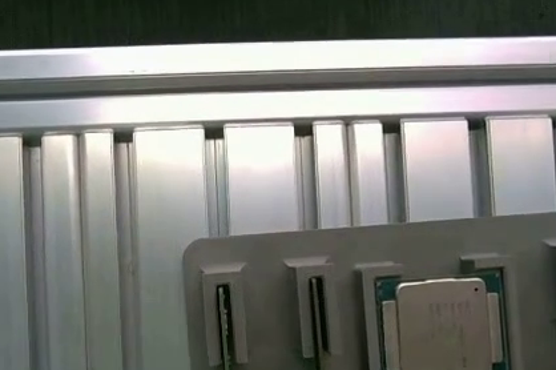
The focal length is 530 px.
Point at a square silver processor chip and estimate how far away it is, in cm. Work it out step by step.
Pixel: (442, 313)
Endpoints: (399, 335), (490, 329)
Apparent span = √((490 - 399)² + (335 - 329)²) = 91 px
Real span ≈ 3.8 cm
Distance = focal length × real span / apparent span = 530 × 3.8 / 91 = 22.1 cm
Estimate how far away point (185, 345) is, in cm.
22.6
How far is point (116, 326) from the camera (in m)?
0.227
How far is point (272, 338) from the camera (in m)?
0.222
